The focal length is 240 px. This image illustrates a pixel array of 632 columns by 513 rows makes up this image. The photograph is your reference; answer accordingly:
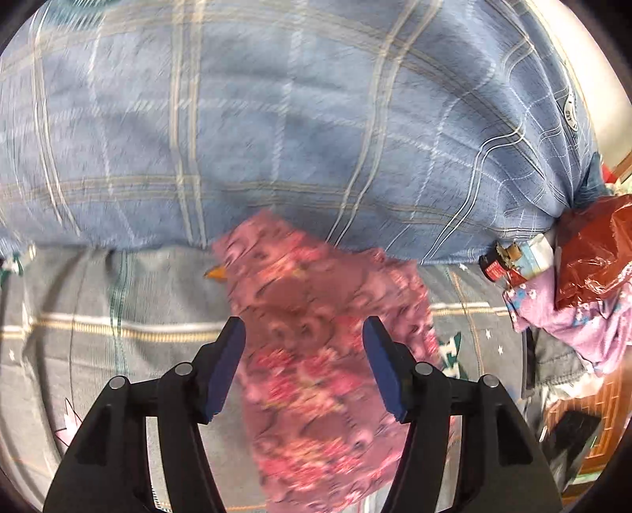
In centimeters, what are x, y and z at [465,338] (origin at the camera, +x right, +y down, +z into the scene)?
(23.2, 11.7, 28.7)

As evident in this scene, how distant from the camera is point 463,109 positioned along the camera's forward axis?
0.155m

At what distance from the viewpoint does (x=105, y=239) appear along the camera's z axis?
0.189m

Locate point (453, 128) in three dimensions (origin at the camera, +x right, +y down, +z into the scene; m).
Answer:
(0.136, -0.121, 0.171)

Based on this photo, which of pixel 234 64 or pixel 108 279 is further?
pixel 108 279

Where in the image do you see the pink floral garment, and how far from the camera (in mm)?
(316,355), 173 mm

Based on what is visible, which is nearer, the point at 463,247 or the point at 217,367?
the point at 217,367

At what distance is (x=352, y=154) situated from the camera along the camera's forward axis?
0.601 ft

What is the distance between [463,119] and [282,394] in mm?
278

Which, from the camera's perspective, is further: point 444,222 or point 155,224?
point 444,222

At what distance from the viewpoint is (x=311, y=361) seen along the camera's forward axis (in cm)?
16.9

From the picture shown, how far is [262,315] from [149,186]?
0.141 metres

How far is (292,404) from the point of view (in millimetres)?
150

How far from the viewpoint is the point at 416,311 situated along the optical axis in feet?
0.755

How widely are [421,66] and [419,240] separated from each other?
0.209 metres

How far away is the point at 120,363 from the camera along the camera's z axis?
6.80 inches

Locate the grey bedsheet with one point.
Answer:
(119, 316)

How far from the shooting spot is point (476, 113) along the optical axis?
0.157m

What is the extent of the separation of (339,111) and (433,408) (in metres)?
0.181
